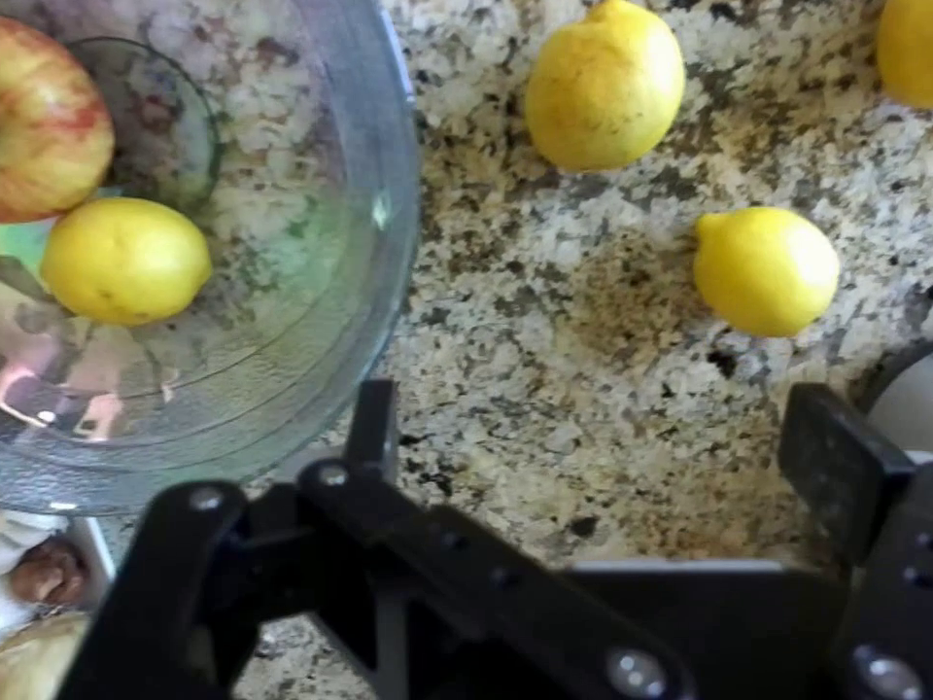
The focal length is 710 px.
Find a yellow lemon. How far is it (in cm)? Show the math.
Pixel: (125, 261)
Opposite edges: (112, 323), (143, 200)
Size in pixels = sqrt((143 - 112)**2 + (323 - 200)**2) = 127 px
Actual size ~ 5.6 cm
Distance from the camera = focal length * actual size / size in pixels = 710 * 5.6 / 127 = 31.3 cm
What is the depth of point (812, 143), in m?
0.345
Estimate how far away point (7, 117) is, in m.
0.268
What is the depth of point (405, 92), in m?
0.242
